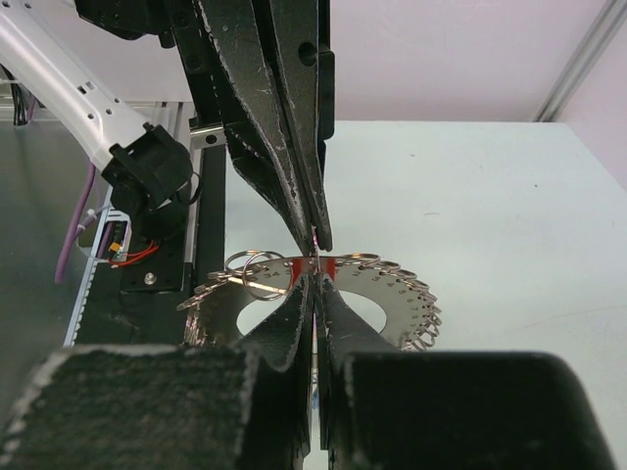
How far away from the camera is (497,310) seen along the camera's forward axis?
1.652ft

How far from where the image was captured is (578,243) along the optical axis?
1.940 feet

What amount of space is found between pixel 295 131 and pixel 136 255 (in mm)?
400

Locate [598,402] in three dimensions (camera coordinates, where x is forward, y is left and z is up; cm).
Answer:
(43.1, -31.9, -18.8)

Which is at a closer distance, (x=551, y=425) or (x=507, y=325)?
(x=551, y=425)

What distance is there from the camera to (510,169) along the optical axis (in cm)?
69.4

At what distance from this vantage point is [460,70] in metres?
0.756

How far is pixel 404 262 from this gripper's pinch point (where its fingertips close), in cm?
41.2

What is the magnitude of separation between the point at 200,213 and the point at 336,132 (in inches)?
12.05

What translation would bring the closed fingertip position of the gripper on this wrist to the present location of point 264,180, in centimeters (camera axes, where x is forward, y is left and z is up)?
(5.4, 2.7, 4.7)

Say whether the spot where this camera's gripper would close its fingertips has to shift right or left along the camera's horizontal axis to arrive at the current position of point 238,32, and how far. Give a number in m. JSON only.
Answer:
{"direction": "left", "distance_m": 0.029}

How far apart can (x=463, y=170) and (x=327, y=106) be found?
565 millimetres

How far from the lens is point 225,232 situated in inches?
21.36

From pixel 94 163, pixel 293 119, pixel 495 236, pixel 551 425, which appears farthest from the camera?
pixel 495 236

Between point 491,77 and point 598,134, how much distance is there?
9.21 inches

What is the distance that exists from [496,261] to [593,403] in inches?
8.11

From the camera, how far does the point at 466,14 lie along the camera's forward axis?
2.209 ft

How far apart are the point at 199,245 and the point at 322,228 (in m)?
0.385

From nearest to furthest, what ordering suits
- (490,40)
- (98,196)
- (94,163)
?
(94,163)
(98,196)
(490,40)

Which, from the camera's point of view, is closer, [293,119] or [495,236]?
[293,119]

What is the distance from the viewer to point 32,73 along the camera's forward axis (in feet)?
1.210

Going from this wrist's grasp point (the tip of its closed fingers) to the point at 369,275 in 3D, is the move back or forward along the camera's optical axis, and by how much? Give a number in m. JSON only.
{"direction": "forward", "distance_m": 0.081}

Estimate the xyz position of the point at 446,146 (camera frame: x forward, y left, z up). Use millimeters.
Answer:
(720, -242, 172)

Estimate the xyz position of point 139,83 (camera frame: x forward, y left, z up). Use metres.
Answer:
(0.724, 0.340, 0.293)

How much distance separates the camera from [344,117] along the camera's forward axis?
83.7 cm

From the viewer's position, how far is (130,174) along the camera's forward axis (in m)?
0.413
